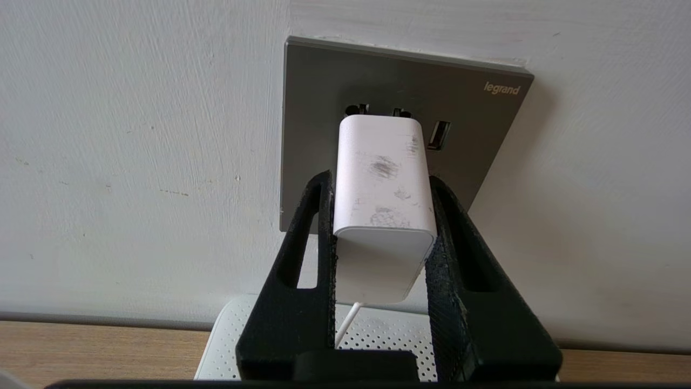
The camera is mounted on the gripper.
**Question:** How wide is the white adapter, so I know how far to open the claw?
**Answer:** 2.8 centimetres

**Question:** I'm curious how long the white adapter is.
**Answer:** Looks like 6.9 centimetres.

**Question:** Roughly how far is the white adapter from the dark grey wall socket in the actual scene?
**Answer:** About 4.3 centimetres.

